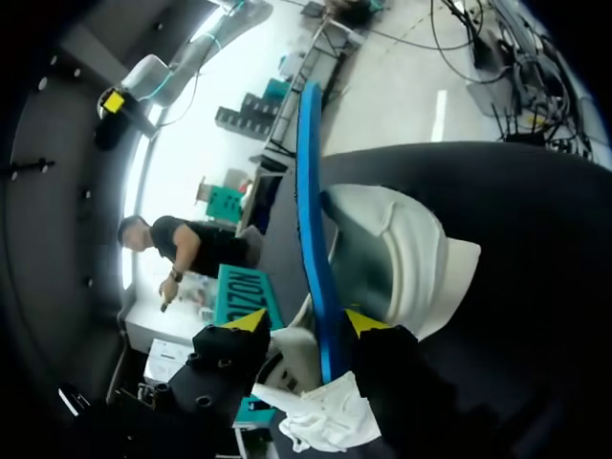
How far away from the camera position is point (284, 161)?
2838 millimetres

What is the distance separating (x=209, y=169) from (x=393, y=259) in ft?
9.99

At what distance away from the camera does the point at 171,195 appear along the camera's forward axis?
2.51 meters

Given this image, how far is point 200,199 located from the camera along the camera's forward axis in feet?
7.73

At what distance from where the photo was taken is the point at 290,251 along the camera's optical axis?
51.1 centimetres

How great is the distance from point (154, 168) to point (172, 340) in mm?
2769

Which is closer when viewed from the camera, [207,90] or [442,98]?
[442,98]

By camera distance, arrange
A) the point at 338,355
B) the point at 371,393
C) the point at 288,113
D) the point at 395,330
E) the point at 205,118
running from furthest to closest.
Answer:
1. the point at 288,113
2. the point at 205,118
3. the point at 338,355
4. the point at 395,330
5. the point at 371,393

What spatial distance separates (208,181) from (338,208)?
9.880 feet

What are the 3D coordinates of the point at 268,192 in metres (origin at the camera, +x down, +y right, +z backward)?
(-0.555, -0.511, -2.593)

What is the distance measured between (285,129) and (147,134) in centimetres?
290.4

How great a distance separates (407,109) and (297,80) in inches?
85.82

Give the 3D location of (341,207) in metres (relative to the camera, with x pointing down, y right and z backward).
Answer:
(-0.015, 0.020, -0.115)

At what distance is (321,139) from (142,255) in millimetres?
3482

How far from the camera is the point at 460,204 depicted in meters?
0.14

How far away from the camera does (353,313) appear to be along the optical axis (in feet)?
0.33

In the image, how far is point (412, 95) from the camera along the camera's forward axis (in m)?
1.15

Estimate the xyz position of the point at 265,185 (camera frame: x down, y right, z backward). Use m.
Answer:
(-0.640, -0.546, -2.562)

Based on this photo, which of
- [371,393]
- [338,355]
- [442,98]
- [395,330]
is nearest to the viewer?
[371,393]

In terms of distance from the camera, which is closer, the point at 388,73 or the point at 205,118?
the point at 388,73

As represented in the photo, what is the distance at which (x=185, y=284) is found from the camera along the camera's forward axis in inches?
115.22

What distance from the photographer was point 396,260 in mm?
101

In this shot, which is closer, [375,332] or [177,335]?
[375,332]
